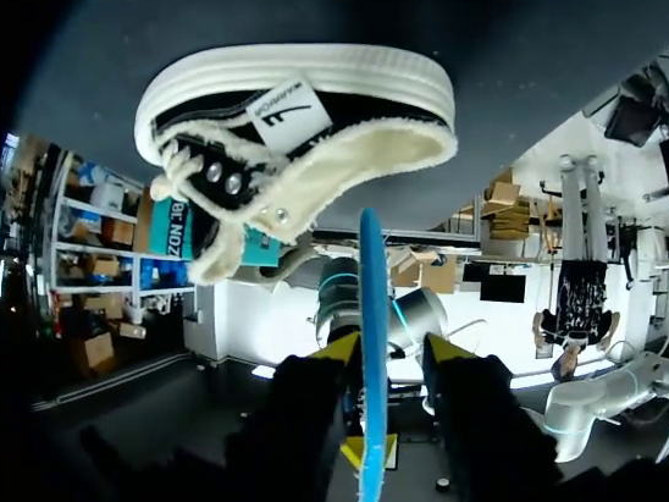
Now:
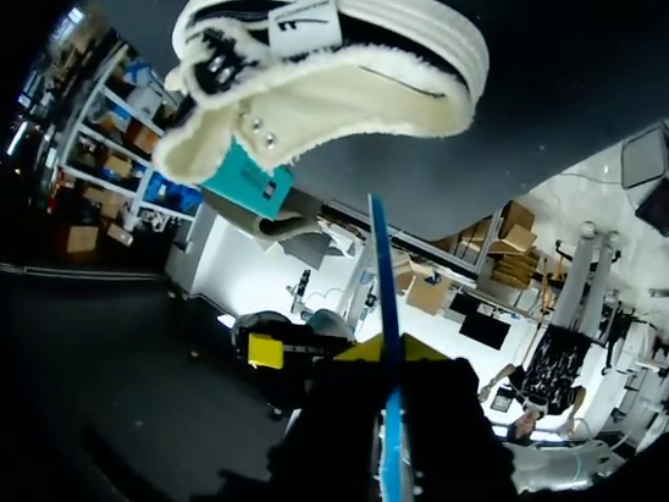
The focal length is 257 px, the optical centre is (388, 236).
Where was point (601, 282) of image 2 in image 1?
[596, 207]
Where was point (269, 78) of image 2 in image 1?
[284, 180]
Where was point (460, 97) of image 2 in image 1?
[445, 135]
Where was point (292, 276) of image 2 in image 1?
[309, 307]
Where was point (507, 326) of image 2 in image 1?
[522, 278]
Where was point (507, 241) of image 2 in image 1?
[494, 200]
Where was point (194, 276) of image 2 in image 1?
[215, 342]
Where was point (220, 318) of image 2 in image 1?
[254, 371]
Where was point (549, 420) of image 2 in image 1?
[593, 350]
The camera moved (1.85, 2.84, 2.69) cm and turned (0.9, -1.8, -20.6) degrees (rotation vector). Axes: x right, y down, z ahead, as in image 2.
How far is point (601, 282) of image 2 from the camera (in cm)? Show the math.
In image 1: (596, 207)
Lens distortion: too large to triangulate
Depth by eye ≈ 128.8 cm
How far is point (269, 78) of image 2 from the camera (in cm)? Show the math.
In image 1: (284, 180)
Lens distortion: too large to triangulate
Depth by eye ≈ 8.6 cm
